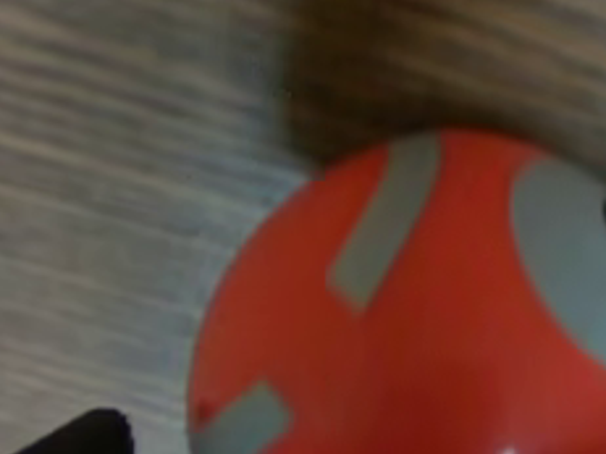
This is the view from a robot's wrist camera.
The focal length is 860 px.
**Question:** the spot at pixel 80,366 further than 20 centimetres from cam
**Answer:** No.

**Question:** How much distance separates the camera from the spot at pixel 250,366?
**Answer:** 8.6 centimetres.

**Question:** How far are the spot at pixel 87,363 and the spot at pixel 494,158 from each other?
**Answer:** 9.0 centimetres.

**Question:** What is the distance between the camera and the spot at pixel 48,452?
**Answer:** 8.9 centimetres.

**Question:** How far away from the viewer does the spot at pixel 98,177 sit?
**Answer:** 13.6 centimetres.

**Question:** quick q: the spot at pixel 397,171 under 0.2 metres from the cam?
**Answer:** Yes.

